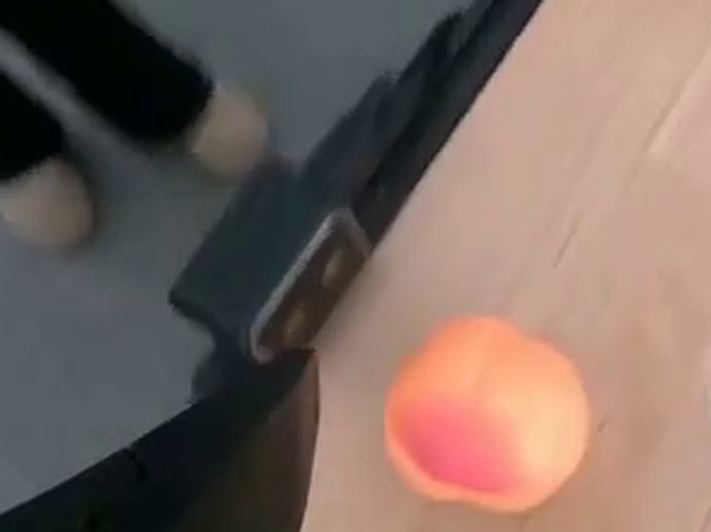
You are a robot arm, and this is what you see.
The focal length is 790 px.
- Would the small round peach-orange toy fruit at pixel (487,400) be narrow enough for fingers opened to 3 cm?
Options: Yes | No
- No
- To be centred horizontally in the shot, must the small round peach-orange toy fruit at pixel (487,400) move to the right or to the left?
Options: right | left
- left
